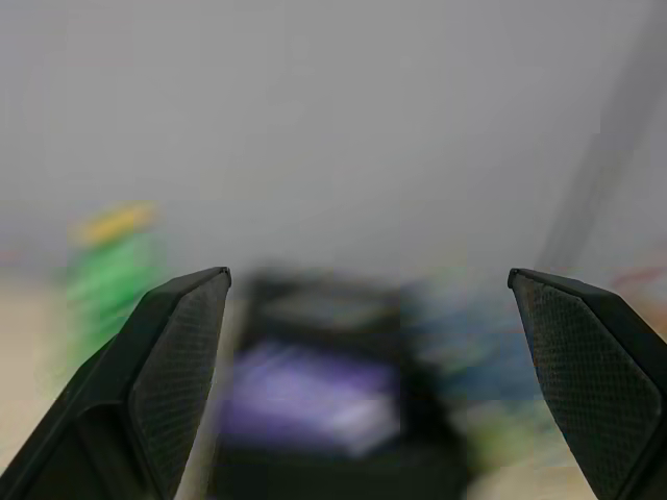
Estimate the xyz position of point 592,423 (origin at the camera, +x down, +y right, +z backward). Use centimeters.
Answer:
(3.0, 4.5, -7.1)

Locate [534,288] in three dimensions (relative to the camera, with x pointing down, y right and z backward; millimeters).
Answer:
(9, 47, -95)

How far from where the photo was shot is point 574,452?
0.252 ft

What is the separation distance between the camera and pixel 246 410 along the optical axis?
33.0 centimetres

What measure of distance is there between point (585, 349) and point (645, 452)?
0.018m

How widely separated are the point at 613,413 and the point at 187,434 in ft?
0.242

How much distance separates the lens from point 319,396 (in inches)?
14.24

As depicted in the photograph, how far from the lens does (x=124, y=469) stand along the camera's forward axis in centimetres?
6.1

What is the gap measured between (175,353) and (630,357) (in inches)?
2.89

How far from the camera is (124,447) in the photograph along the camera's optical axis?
6.0 centimetres

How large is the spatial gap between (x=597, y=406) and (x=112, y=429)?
78 mm

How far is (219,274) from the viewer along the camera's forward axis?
0.098 metres

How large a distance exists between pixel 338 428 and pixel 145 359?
12.03 inches

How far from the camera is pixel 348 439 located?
331mm

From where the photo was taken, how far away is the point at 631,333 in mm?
67

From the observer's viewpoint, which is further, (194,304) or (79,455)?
(194,304)

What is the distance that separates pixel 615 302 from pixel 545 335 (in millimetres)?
17

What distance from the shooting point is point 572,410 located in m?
0.077

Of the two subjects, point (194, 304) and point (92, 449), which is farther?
point (194, 304)

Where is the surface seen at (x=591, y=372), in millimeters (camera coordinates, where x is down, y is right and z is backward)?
(21, 45, -72)
